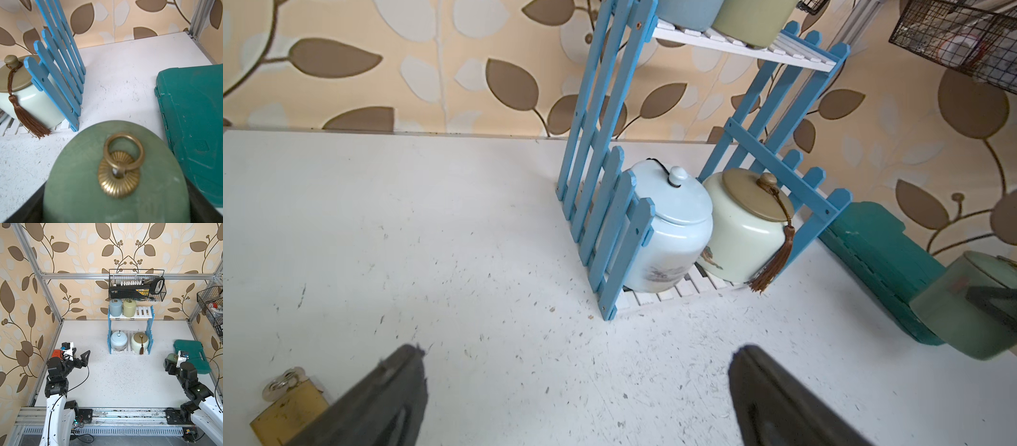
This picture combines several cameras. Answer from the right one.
<question>Distance the end effector must still advance to draw even with the brass padlock located at (287, 410)? I need it in inches. A rough figure will do. Format: JSON</question>
<answer>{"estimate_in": 3}</answer>
<question>The brass padlock located at (287, 410) - right of the hand or not? Format: JSON</question>
<answer>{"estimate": false}</answer>
<question>Which vertical way does the arm shift, in its camera's picture, to aim straight at the brass padlock located at (287, 410)? Format: JSON</question>
<answer>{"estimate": "down"}</answer>
